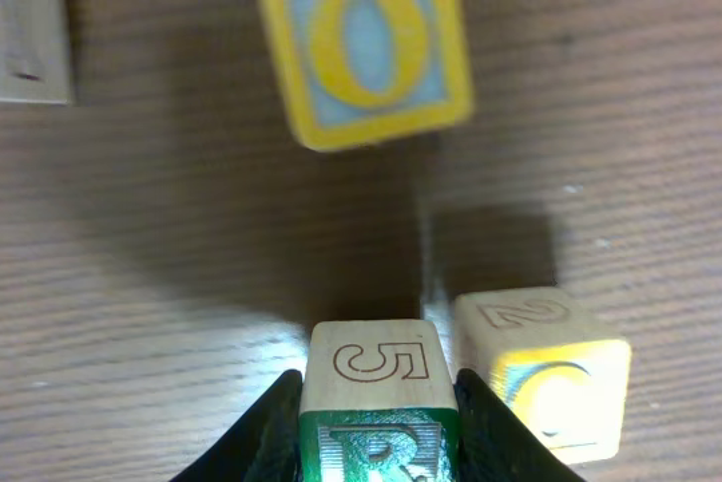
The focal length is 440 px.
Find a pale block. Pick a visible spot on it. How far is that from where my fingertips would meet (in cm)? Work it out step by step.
Where the fingertips would meet: pixel (368, 395), depth ≈ 9.5 cm
Pale block: pixel (379, 407), depth ≈ 7.9 cm
Forward = object depth - fingertip depth = 7.9 - 9.5 = -1.6 cm
Right of the fingertips ≈ 0.2 cm
Down from the fingertips ≈ -0.4 cm
Total distance = sqrt(forward^2 + right^2 + down^2) = sqrt((-1.6)^2 + 0.2^2 + (-0.4)^2) = 1.7 cm
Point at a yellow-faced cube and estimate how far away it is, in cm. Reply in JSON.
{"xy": [551, 355], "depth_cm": 8.9}
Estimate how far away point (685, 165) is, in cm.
11.3
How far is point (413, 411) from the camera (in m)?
0.08
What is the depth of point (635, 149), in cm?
11.0
